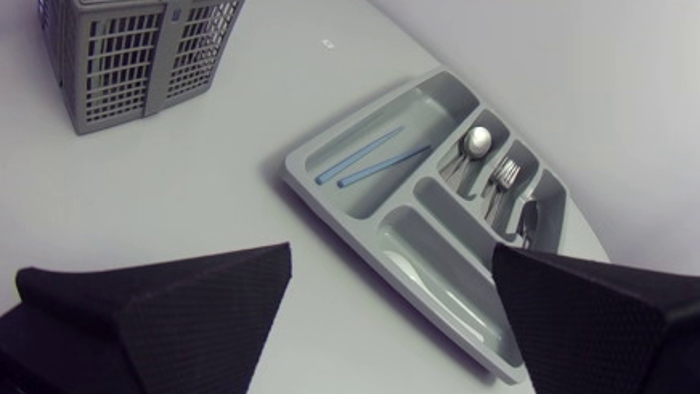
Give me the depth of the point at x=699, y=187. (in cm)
Its depth is about 49.9 cm.

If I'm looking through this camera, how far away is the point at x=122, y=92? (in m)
About 0.230 m from the camera.

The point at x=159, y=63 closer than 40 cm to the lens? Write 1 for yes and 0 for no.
1

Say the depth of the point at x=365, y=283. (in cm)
It's 29.9 cm away.

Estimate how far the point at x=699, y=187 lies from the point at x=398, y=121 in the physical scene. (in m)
Around 0.663 m.

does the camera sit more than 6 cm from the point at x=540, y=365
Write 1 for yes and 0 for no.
1

